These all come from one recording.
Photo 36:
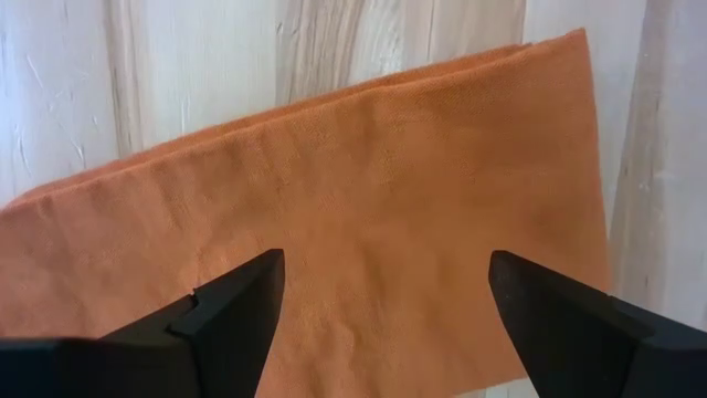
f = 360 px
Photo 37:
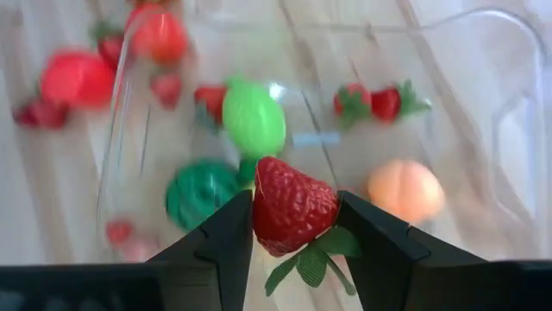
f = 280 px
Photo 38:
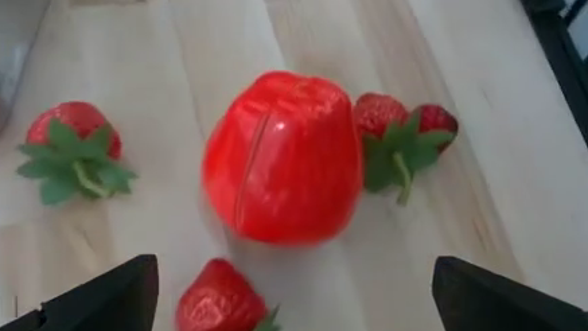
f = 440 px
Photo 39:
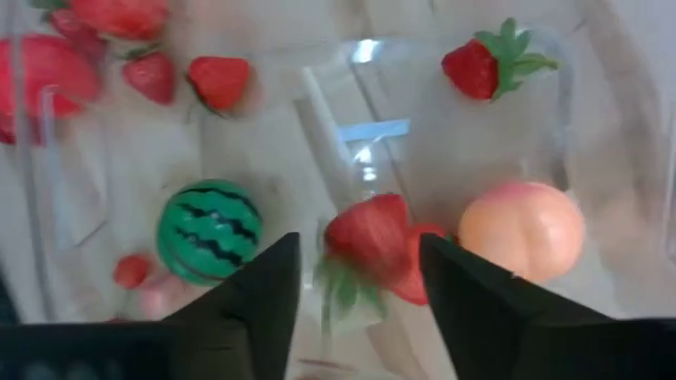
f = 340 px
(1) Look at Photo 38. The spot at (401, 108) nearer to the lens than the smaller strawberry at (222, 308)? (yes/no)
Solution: no
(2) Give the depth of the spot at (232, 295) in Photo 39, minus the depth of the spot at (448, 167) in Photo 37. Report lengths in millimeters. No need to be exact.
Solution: -191 mm
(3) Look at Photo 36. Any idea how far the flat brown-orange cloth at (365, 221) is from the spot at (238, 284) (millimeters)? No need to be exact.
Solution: 58 mm
